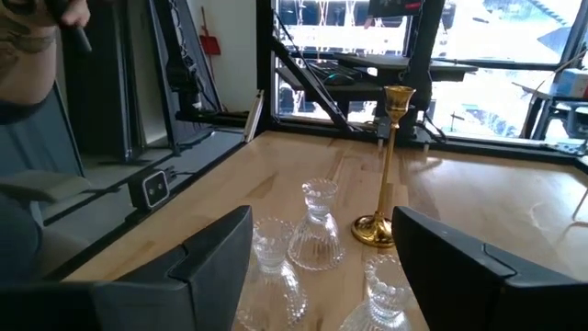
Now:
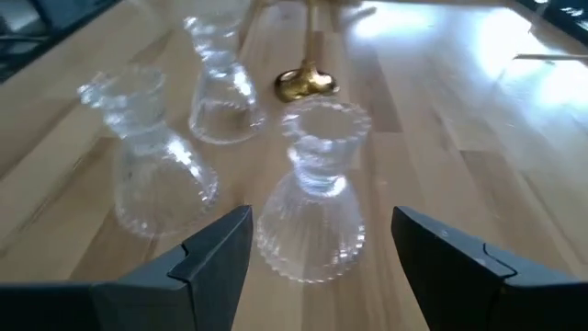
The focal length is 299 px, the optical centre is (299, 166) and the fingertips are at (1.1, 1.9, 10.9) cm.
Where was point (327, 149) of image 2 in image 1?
[393, 293]
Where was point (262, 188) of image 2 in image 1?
[338, 312]
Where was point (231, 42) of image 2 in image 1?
[329, 201]
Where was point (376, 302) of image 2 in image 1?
out of view
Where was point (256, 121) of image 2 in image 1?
[337, 256]
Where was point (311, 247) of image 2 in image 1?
out of view
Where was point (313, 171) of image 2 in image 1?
[382, 305]
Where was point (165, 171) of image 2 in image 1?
[275, 286]
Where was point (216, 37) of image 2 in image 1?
[321, 198]
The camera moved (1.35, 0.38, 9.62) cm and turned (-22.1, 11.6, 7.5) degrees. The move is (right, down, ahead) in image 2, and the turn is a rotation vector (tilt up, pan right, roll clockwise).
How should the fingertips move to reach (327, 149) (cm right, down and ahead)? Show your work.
Same point in image 1: (393, 293)
Lens distortion: small, but the shift is too small to rely on once the turn is undone
Estimated depth ≈ 12.0 cm
Right of the camera = (x - centre x) · depth / focal length = (327 - 299) · 12.0 / 299 = 1.1 cm
Down from the camera = (y - centre y) · depth / focal length = (149 - 166) · 12.0 / 299 = -0.7 cm
Offset = (right, down, depth) - fingertips = (1.1, -0.7, 12.0) - (1.1, 1.9, 10.9) = (0.0, -2.6, 1.1) cm
If I closed now, would that point be between the fingertips? no
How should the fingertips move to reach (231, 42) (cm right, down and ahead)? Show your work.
Same point in image 1: (329, 201)
Lens distortion: small
With the camera's turn undone = (329, 201) rotated by (22.1, -11.6, -7.5) degrees = (264, 83)
Shift in y = 83 - 42 = 41 px
Pixels from centre = 83 - 166 = -83 px
Depth = (focal length · move down - pixels from centre · move ahead) / shift = (299 · 0.38 - (-83) · 9.62) / 41 = (113.62 - (-798.46)) / 41 = 912.08 / 41 = 22.2 cm
Right of the camera ≈ -5.2 cm
Down from the camera ≈ -9.3 cm
Offset = (right, down, depth) - fingertips = (-5.2, -9.3, 22.2) - (1.1, 1.9, 10.9) = (-6.3, -11.2, 11.3) cm
If I closed now, would that point be between the fingertips? no
